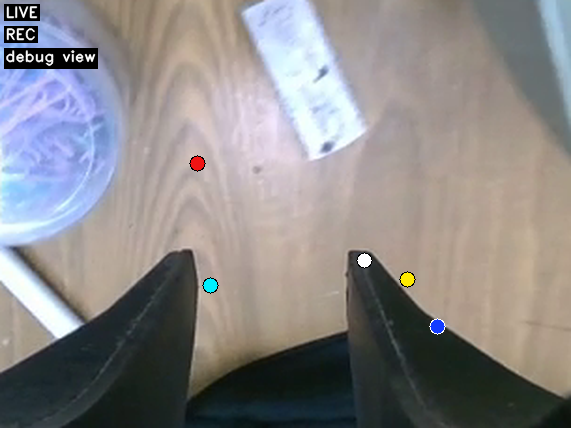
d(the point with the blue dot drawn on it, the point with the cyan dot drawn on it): 172mm
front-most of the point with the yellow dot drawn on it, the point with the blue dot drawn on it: The point with the blue dot drawn on it
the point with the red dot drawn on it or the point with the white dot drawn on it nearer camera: The point with the white dot drawn on it
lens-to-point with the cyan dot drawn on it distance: 268mm
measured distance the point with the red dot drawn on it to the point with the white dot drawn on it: 118mm
